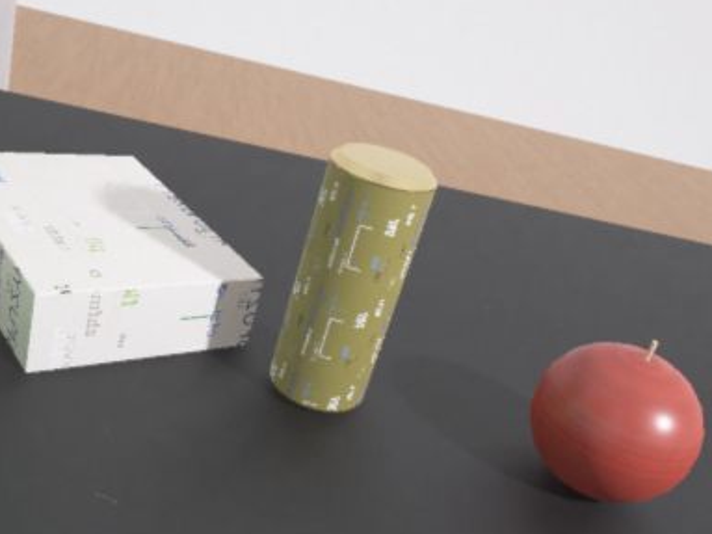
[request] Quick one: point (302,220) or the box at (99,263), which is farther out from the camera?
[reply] point (302,220)
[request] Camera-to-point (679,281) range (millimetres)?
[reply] approximately 805 millimetres
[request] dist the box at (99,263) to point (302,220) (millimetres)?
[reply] approximately 276 millimetres
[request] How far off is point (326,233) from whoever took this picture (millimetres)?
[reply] approximately 395 millimetres
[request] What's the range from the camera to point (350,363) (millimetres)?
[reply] approximately 417 millimetres
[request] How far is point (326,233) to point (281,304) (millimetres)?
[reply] approximately 146 millimetres
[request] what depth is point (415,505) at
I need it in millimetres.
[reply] approximately 386 millimetres
